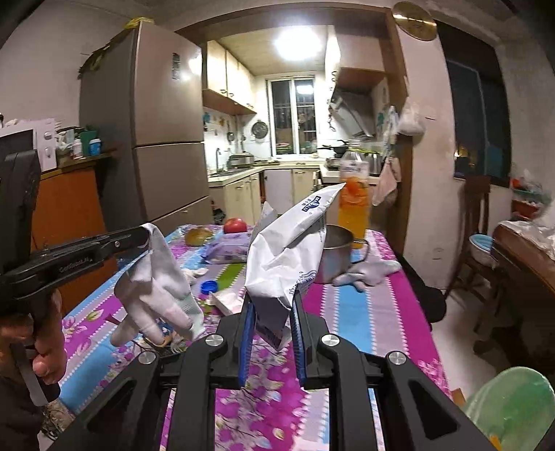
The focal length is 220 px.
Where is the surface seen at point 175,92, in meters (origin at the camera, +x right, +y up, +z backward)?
(-0.535, 0.721, -0.948)

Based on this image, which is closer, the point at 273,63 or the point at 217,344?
the point at 217,344

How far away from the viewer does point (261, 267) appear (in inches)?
4.72

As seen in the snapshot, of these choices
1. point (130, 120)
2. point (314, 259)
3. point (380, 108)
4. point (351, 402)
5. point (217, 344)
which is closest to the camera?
point (351, 402)

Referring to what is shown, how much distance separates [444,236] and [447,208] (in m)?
0.217

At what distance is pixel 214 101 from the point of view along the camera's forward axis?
2.166 metres

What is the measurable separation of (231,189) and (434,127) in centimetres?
169.7

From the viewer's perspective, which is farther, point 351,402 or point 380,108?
point 380,108

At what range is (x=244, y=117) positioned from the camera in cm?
329.9

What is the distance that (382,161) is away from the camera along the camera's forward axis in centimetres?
161.3

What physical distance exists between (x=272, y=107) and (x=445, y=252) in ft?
10.515

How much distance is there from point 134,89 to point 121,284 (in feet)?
3.106

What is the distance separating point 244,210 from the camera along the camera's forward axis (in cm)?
228.1

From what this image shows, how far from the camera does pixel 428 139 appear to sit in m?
1.128

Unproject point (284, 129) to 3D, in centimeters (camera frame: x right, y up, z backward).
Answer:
(12.4, 158.4, -343.8)

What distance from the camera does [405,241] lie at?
137.7 cm

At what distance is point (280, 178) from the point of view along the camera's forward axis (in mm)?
3123

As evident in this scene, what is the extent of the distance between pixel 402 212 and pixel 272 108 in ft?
9.364

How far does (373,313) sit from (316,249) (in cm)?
30.7

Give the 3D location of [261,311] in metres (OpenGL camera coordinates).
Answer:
(-0.008, -0.043, -0.106)

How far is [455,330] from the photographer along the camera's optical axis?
3.248ft

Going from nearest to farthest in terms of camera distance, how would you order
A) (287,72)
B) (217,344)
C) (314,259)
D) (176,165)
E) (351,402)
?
1. (351,402)
2. (217,344)
3. (314,259)
4. (176,165)
5. (287,72)

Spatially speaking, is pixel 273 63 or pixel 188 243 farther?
pixel 273 63
